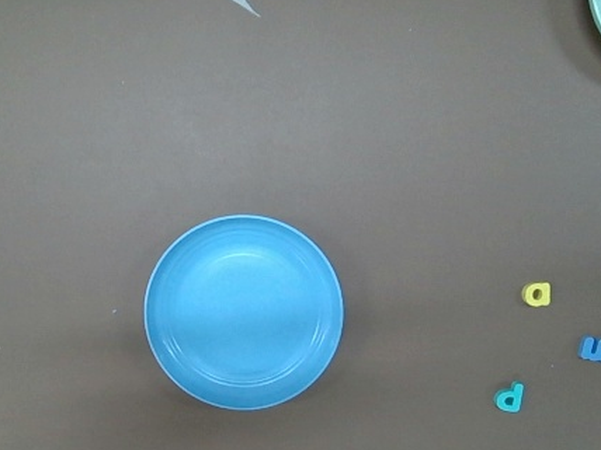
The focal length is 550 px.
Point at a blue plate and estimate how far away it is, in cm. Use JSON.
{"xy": [243, 296], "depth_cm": 55.5}
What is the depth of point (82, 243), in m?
0.557
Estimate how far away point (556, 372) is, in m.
0.567
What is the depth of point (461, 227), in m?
0.548
